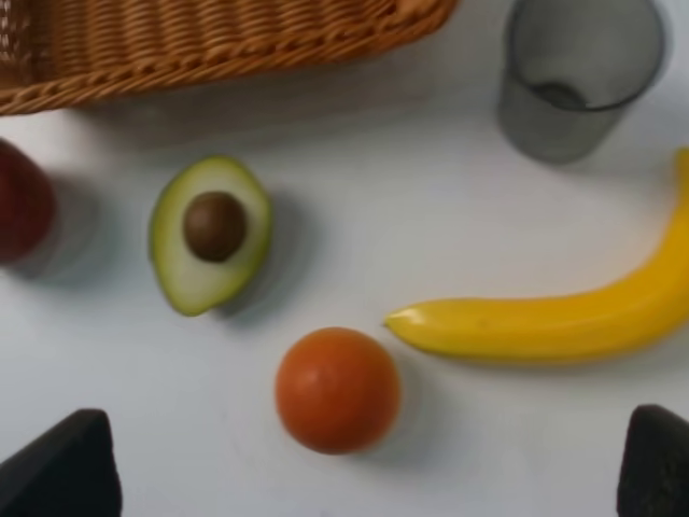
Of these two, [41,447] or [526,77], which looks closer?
[41,447]

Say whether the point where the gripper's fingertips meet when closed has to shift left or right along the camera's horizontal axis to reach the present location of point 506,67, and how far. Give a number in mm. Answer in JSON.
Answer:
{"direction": "right", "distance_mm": 71}

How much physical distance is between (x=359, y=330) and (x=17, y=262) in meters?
0.220

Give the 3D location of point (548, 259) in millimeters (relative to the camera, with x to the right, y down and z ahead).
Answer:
(117, -2, 371)

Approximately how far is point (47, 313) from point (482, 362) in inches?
10.40

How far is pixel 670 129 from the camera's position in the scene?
37.6cm

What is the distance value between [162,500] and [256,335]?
10.8 cm

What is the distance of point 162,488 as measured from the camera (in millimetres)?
378

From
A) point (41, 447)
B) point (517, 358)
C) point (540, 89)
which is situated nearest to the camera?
point (41, 447)

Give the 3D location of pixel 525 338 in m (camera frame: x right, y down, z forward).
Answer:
(0.094, 0.039, 0.332)

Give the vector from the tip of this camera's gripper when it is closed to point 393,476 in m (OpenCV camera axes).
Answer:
(0.024, 0.088, 0.242)

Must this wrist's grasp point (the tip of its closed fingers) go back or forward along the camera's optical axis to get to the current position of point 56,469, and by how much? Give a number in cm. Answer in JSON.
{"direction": "back", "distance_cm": 2.3}

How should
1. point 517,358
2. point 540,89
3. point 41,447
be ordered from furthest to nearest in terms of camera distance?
point 540,89, point 517,358, point 41,447

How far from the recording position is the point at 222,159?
0.364m

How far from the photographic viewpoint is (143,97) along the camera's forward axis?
0.418 m

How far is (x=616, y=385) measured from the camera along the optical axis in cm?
35.5

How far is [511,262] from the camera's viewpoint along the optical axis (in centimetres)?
37.3

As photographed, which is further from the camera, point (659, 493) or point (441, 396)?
point (441, 396)

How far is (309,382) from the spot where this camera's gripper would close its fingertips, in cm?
20.8

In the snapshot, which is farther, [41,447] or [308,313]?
[308,313]

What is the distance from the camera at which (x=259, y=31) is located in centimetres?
38.8

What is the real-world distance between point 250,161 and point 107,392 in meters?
0.164

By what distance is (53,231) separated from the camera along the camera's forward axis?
0.412 meters

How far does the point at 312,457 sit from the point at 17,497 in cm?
29.3

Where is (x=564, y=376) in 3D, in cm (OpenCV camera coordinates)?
(12.2, 6.2, 35.9)

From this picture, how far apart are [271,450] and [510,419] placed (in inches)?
5.33

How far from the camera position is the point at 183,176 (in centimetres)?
36.4
